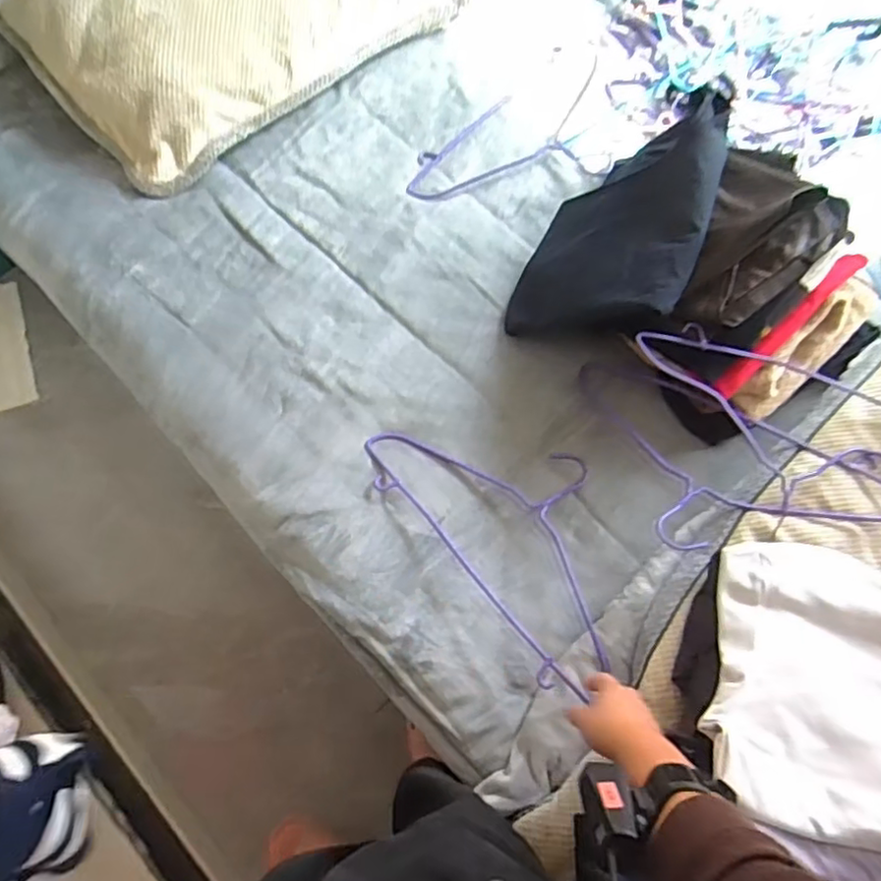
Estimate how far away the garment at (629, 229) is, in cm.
88.2
